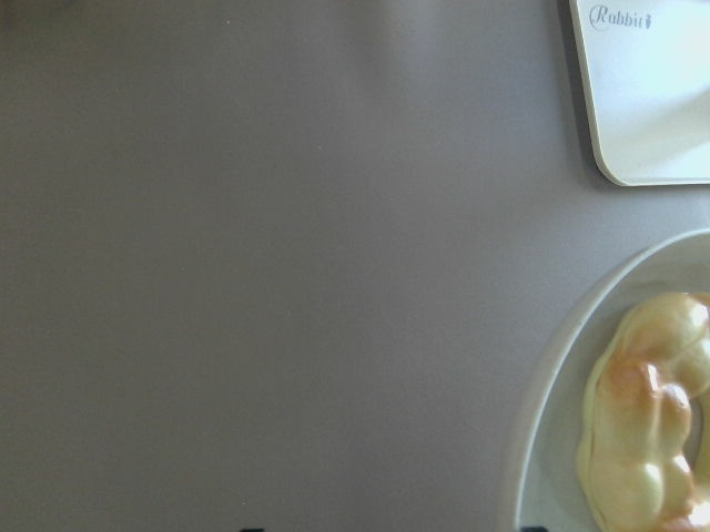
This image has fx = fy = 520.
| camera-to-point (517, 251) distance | 43 cm |
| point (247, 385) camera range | 34 cm |
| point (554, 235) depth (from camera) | 45 cm |
